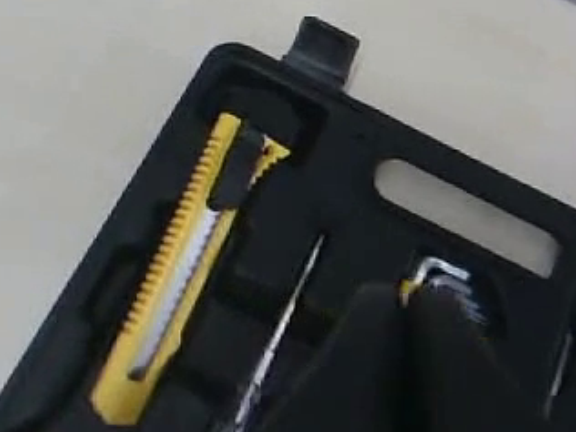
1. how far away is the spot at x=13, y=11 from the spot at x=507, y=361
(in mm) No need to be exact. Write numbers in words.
two hundred sixty-five millimetres
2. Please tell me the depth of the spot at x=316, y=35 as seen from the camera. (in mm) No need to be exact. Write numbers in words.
three hundred ninety-four millimetres
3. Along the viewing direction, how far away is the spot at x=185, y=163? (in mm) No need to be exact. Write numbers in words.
three hundred seventy-eight millimetres
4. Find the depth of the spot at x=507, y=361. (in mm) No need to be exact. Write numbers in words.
three hundred eighty-two millimetres
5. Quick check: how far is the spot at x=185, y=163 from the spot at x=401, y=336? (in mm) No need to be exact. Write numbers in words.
two hundred eighty-five millimetres
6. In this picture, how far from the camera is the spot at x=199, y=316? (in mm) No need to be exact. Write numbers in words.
three hundred seventy-one millimetres
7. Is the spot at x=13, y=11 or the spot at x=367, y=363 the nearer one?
the spot at x=367, y=363
